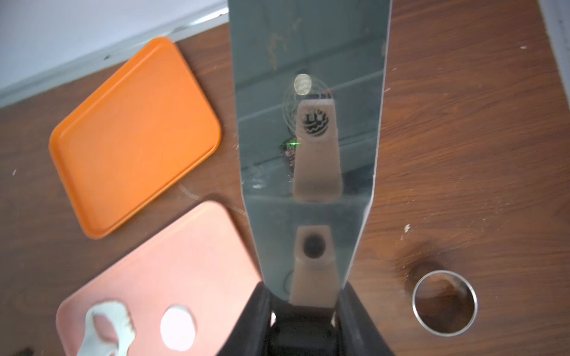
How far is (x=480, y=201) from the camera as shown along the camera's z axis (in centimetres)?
26.7

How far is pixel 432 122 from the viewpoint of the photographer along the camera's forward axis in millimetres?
282

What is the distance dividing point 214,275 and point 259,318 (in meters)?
0.28

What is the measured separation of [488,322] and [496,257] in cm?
8.0

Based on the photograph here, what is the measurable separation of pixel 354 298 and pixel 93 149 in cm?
49.3

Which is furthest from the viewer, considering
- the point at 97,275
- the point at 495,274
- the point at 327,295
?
the point at 97,275

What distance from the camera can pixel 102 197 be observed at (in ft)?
1.17

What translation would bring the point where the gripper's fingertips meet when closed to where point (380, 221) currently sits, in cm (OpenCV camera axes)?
(12.8, 0.6, 18.8)

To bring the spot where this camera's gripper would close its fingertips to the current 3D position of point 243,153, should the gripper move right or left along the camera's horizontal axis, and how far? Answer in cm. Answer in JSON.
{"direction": "left", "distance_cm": 1.8}

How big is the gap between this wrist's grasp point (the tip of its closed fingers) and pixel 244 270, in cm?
23.9

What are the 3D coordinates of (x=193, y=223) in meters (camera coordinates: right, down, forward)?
(-0.157, 0.068, 0.326)

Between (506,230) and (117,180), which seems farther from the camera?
(117,180)

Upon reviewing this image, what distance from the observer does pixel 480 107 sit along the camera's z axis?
0.901ft

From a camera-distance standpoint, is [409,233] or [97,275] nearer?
[409,233]

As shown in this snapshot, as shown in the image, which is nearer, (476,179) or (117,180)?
(476,179)

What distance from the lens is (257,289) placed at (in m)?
0.09

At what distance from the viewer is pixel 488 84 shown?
275 mm

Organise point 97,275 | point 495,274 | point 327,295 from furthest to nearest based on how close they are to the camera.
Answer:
point 97,275
point 495,274
point 327,295

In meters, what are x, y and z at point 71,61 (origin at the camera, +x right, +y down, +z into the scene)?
(-0.422, -0.213, 0.387)

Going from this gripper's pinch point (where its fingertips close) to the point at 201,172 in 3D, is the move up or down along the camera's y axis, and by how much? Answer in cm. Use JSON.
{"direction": "up", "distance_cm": 6.1}

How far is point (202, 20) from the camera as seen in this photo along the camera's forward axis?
349 millimetres

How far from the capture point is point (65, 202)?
0.37m

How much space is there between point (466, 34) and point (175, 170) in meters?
0.48

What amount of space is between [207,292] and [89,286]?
222mm

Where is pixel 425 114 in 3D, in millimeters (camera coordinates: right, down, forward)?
(195, -86, 284)

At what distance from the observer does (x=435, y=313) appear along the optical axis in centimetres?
26.5

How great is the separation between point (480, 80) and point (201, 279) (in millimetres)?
492
